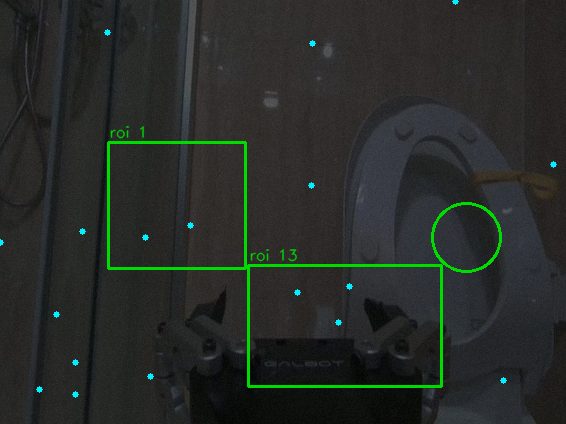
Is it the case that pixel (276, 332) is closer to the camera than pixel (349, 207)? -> no
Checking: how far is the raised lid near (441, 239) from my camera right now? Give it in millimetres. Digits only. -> 601
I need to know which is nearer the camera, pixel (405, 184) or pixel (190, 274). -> pixel (405, 184)
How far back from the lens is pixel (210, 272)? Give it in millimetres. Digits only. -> 820
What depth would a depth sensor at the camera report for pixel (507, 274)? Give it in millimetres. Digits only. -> 491
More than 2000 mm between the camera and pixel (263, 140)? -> no
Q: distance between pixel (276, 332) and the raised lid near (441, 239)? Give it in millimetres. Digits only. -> 478
